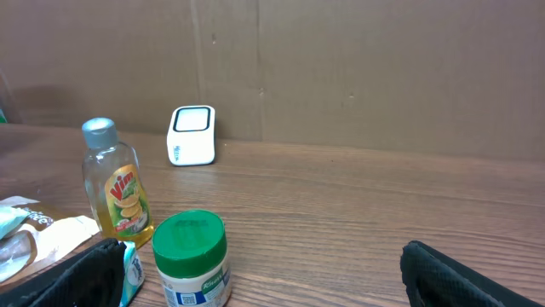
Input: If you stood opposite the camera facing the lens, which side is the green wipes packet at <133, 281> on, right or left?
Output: Right.
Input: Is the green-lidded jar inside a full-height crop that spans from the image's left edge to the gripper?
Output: Yes.
